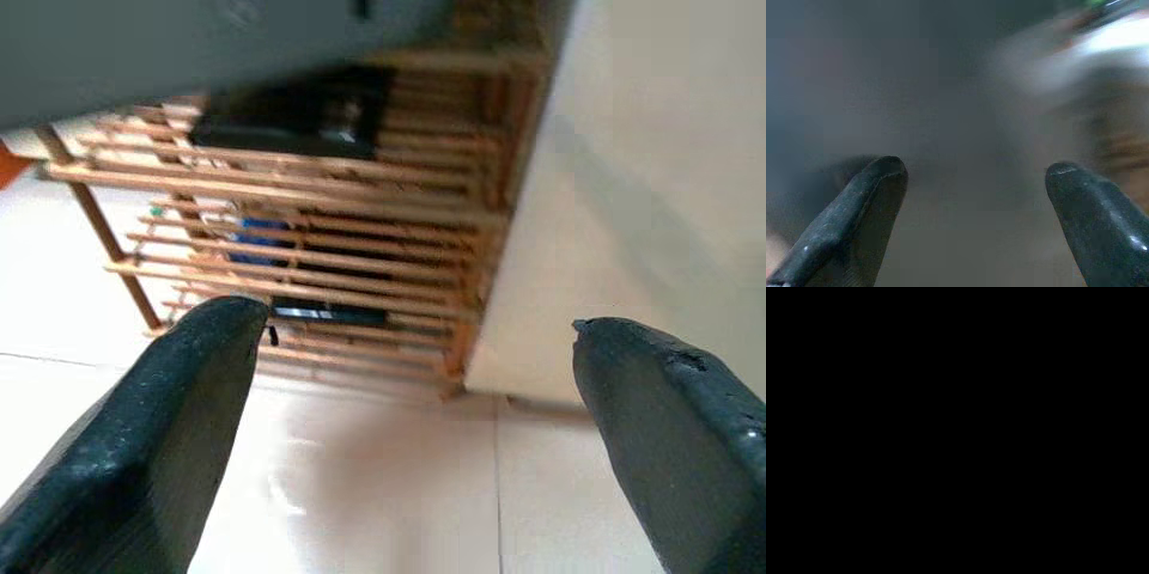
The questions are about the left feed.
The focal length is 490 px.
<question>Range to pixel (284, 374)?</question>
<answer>Roughly 84.7cm</answer>
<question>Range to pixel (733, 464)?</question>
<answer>Roughly 6.0cm</answer>
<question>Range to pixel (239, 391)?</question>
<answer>Roughly 8.9cm</answer>
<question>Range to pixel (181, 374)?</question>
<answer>Roughly 6.6cm</answer>
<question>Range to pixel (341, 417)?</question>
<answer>Roughly 81.7cm</answer>
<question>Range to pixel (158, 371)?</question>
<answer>Roughly 6.6cm</answer>
